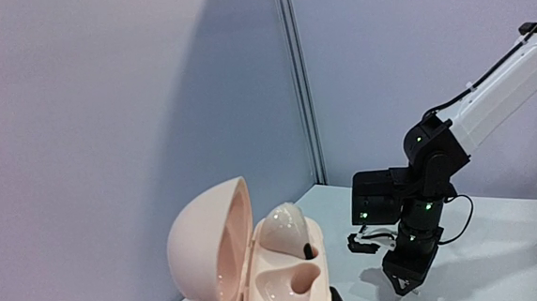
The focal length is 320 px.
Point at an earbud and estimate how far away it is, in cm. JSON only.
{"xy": [283, 231], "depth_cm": 8.3}
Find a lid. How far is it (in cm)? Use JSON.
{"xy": [210, 231], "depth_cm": 6.8}
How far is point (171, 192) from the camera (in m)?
0.563
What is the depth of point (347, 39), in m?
0.792
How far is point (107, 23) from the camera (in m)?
0.447
